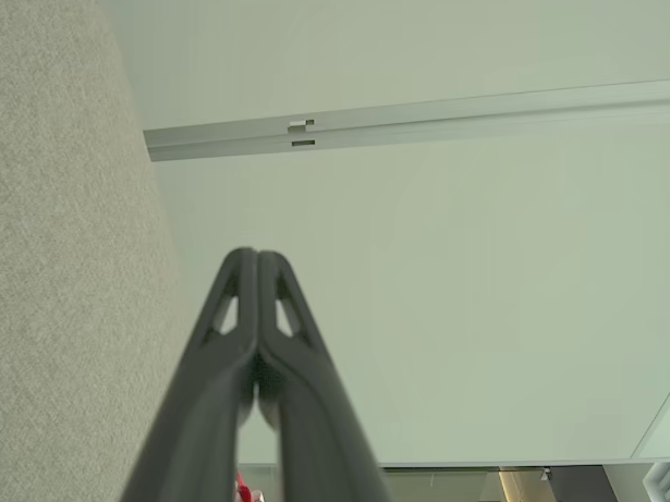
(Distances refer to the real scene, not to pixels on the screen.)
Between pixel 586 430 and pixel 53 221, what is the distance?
4.360ft

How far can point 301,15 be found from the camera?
64.7 centimetres

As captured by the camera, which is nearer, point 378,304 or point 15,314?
point 15,314

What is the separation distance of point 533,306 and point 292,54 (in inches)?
25.15

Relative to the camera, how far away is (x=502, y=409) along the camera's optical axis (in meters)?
1.224

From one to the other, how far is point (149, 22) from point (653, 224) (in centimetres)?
81.8

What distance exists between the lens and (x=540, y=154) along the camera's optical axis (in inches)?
32.23

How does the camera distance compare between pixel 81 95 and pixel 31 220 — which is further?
pixel 81 95

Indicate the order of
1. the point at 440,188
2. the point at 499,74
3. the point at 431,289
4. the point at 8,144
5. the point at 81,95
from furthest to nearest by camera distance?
the point at 431,289, the point at 440,188, the point at 499,74, the point at 81,95, the point at 8,144

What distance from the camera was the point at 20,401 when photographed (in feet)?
0.639

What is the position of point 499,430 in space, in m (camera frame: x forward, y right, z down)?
(1.278, 0.364, 0.405)

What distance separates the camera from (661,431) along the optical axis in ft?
4.275

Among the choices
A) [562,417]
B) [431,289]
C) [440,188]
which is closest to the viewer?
[440,188]

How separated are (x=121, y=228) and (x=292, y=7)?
0.442 m

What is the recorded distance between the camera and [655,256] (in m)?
0.961

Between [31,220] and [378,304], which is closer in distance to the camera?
[31,220]

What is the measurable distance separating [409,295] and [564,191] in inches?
11.83

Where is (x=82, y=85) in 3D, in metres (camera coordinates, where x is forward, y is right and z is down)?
(0.265, -0.136, -0.090)

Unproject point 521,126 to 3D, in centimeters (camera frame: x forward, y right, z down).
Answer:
(78.8, 25.5, -17.4)

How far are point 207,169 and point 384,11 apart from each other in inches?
13.05

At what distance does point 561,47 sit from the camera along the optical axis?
0.711 metres

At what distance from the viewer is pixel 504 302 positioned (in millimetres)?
1014

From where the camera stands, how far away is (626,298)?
1.024m
